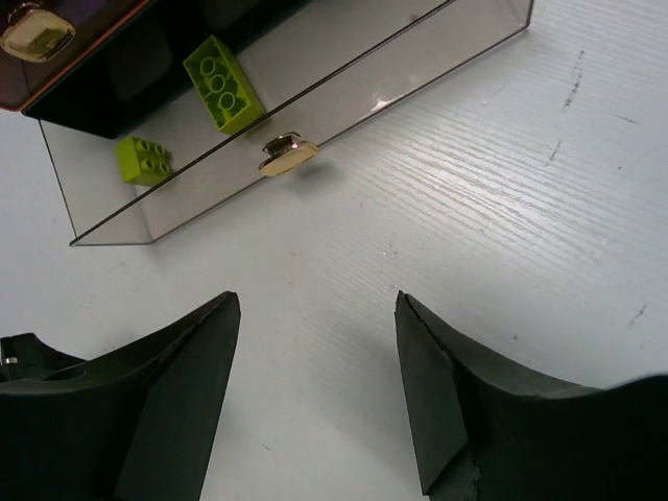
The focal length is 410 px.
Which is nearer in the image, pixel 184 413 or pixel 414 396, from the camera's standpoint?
pixel 184 413

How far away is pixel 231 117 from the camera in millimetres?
300

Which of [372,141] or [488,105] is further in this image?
[372,141]

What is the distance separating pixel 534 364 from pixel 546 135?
0.453ft

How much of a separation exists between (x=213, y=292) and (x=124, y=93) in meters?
0.18

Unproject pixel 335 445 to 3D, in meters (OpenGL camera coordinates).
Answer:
(0.001, -0.135, -0.292)

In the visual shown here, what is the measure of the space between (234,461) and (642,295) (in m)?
0.30

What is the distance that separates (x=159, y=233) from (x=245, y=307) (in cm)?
9.8

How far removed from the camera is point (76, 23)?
9.31 inches

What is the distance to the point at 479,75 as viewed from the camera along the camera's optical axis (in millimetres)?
256

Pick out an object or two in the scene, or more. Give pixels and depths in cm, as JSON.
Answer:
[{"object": "yellow-green lego", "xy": [221, 85], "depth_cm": 30.3}]

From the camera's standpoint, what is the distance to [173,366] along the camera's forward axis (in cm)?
8.9

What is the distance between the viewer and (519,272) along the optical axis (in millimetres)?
248

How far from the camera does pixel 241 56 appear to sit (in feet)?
1.05

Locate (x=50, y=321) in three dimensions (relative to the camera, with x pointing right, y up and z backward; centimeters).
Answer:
(-28.3, -6.5, -40.4)

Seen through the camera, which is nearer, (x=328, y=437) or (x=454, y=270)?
(x=454, y=270)

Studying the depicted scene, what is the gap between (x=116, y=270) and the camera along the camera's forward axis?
0.37 m

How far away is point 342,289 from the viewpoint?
0.951 feet
